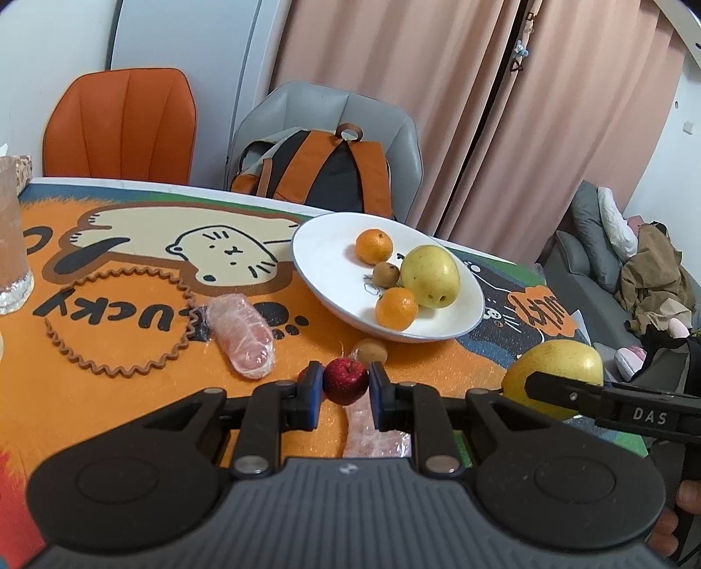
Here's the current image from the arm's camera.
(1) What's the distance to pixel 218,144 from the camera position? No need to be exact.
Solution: about 922 mm
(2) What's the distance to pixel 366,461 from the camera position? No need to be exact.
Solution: about 61 mm
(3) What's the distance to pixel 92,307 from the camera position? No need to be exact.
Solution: about 223 mm
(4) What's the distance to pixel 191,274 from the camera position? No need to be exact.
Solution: about 296 mm
